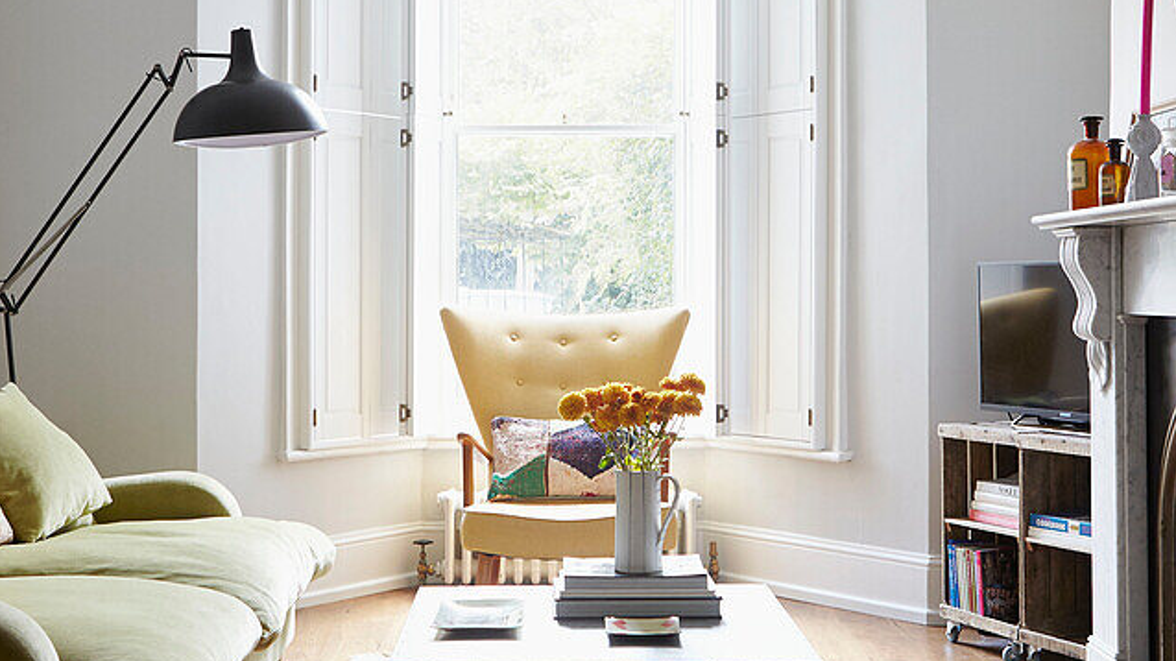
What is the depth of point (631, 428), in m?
3.473
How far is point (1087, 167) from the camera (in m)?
3.615
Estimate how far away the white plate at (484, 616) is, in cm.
320.7
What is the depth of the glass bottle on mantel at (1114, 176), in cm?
356.1
